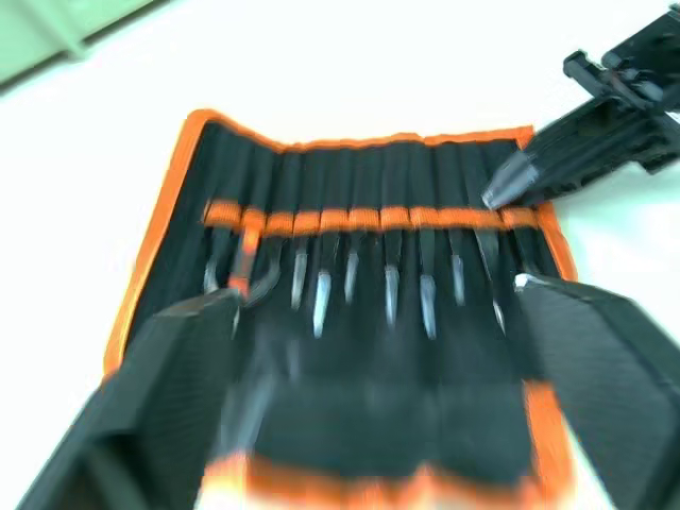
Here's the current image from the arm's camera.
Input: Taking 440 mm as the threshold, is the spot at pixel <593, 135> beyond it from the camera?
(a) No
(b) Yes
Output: (a) No
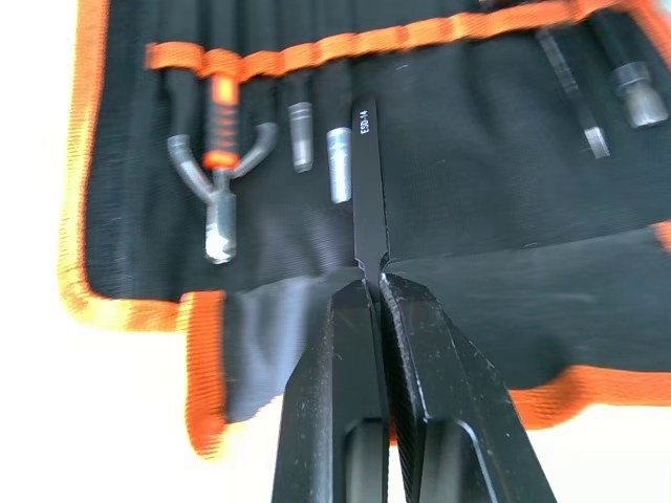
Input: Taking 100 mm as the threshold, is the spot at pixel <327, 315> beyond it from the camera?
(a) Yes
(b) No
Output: (b) No
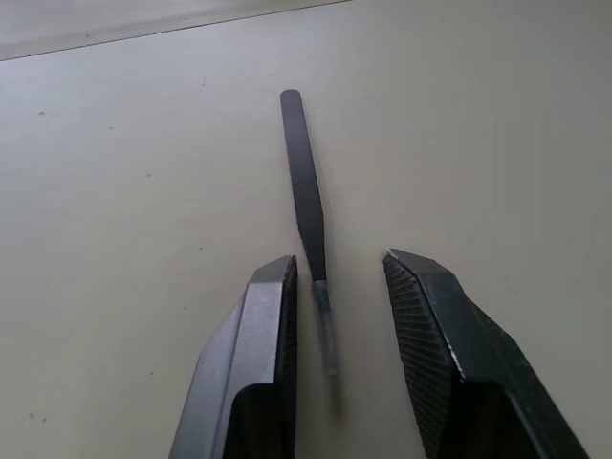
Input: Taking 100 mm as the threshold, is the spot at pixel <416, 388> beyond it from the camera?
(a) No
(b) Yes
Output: (a) No
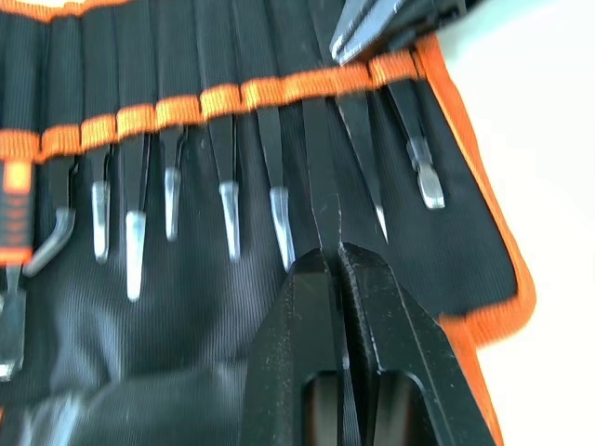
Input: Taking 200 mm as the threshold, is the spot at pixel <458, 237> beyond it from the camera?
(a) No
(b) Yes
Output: (a) No
